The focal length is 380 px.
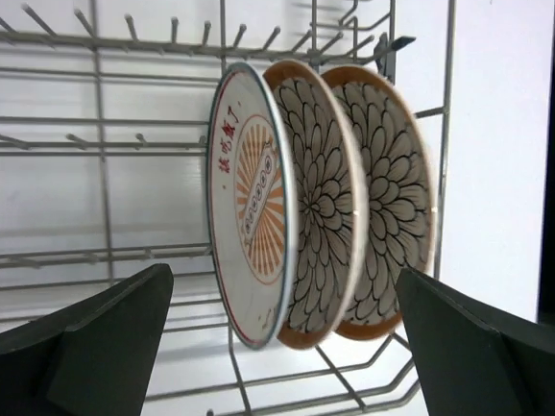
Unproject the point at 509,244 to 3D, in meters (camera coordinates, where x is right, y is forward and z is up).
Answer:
(0.316, 0.500, -0.050)

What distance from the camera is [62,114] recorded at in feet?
1.160

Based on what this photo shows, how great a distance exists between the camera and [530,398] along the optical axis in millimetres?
65

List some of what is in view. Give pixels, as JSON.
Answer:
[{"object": "orange sunburst", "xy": [249, 207]}]

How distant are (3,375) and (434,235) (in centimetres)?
20.1

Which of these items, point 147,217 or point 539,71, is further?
point 539,71

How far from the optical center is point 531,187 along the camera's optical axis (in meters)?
0.501

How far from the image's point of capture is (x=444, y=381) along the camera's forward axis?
0.334ft

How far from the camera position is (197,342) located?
0.406m

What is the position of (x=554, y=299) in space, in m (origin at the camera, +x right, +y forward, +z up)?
(0.510, 0.668, -0.168)

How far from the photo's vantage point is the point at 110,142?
0.366m

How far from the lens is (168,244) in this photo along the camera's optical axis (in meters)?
0.387

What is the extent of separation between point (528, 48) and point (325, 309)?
1.534 feet

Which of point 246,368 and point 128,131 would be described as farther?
point 246,368

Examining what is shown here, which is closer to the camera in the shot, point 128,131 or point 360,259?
point 360,259

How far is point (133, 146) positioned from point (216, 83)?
103 mm

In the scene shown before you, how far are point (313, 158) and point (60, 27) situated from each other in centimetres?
26.3

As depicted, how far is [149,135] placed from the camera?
37.6 centimetres
